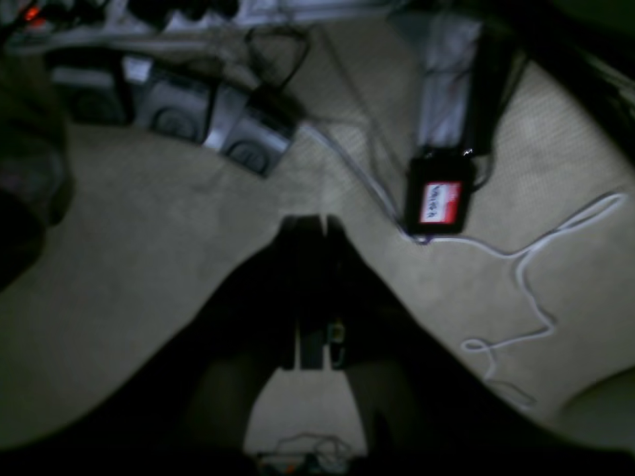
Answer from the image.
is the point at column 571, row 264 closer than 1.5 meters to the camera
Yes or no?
Yes
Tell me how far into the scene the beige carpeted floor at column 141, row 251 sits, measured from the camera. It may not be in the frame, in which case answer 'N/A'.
About 0.751 meters.
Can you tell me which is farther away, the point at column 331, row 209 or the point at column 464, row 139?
The farther one is the point at column 331, row 209.
